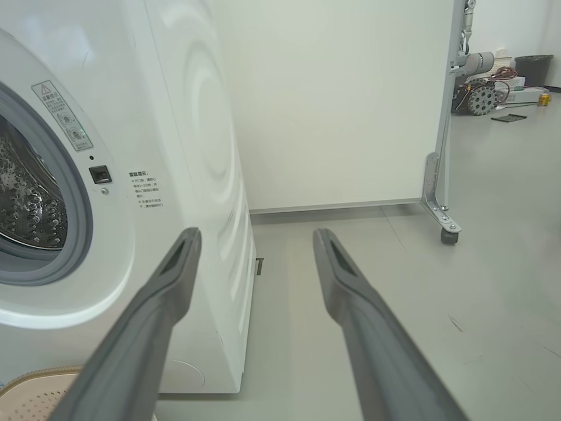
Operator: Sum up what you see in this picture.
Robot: Two grey gripper fingers reach into an indoor space with a white washing machine on the left and a large pale panel on a wheeled stand behind.
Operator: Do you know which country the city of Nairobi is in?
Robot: Nairobi is in Kenya.
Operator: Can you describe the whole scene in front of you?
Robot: A white front-loading washing machine stands on the left, with part of a light-coloured basket below it. A large pale panel on a metal frame with a caster stands behind, on a smooth grey-green floor. In the far right background there is some equipment with a wheel, along with cables and a dark container.
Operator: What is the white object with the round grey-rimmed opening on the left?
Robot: A front-loading washing machine
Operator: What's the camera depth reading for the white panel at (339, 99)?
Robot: 81.9 cm.
